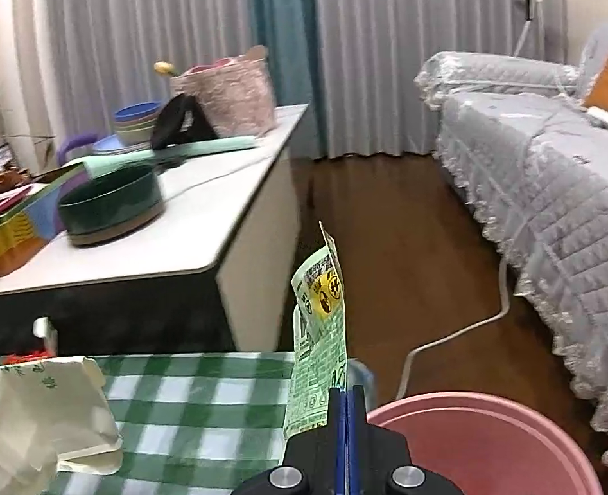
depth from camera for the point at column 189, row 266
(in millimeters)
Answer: 344 millimeters
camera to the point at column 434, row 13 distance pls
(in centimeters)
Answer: 173.8 centimeters
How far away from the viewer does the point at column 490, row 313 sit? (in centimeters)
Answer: 85.8 centimeters
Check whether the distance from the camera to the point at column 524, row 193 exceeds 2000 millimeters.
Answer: No
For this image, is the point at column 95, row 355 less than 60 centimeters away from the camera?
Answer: Yes
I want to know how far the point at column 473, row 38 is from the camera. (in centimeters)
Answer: 178.3 centimeters
